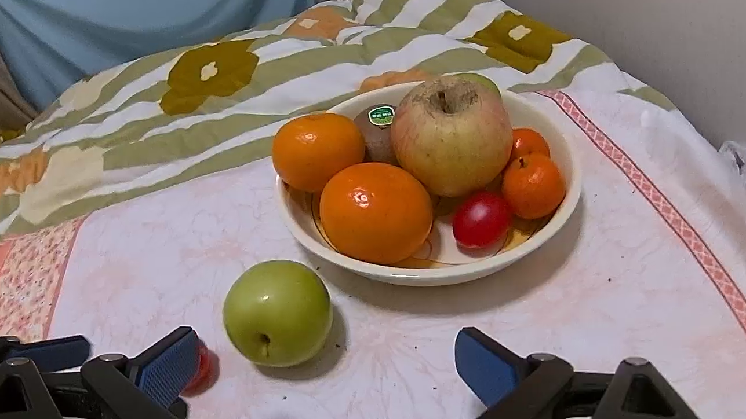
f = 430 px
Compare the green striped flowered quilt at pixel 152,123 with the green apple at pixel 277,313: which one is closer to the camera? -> green apple
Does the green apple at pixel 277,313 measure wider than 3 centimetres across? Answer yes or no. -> Yes
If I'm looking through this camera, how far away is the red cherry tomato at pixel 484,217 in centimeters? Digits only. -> 22.9
